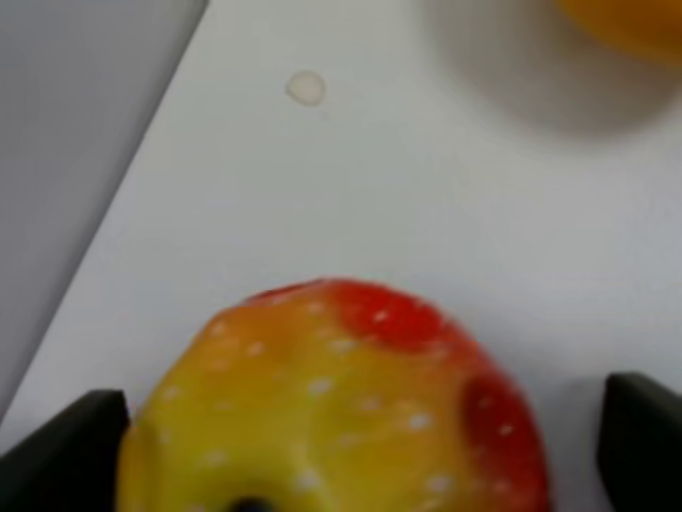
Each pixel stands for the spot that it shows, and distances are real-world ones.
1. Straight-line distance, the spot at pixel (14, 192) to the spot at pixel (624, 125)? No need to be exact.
That's roughly 14 centimetres.
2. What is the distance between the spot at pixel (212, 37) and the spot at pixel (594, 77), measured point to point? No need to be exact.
About 8 centimetres, straight-line.
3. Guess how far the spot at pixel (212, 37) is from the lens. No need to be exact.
The depth is 15 centimetres.
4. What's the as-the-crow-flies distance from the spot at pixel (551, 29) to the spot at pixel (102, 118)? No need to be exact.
Looks like 10 centimetres.
